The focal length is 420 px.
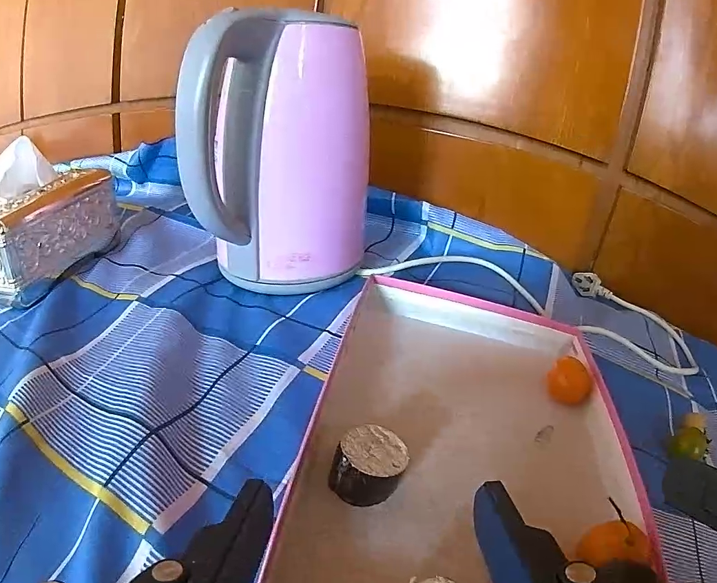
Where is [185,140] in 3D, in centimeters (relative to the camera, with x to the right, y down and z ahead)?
(-11.5, -10.7, 25.8)

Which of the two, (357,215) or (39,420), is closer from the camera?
(39,420)

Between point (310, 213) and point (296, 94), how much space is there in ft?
0.330

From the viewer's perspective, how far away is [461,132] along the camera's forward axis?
47.9 cm

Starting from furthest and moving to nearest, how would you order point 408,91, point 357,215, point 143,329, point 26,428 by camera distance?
point 408,91
point 357,215
point 143,329
point 26,428

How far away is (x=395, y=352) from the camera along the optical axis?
30.5 cm

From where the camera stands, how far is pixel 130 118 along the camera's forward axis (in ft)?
2.048

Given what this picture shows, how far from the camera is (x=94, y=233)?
1.359ft

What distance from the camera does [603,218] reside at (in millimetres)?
455

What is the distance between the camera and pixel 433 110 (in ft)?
1.566

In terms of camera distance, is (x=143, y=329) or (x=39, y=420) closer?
(x=39, y=420)

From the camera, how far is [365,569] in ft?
0.513

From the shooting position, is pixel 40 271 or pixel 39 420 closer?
pixel 39 420

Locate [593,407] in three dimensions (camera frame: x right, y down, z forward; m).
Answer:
(0.168, 0.076, 0.259)

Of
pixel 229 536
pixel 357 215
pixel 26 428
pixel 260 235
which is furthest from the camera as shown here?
pixel 357 215

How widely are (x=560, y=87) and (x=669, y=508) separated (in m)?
0.438

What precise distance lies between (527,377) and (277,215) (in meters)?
0.234

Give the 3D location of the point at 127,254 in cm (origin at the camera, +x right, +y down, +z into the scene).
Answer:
(-25.9, -5.2, 42.7)

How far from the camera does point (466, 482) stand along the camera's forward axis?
210 mm

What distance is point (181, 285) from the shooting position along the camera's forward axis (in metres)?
0.366

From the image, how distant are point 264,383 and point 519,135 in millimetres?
402

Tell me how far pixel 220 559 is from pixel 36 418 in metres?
0.224

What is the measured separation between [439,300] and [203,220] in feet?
0.647
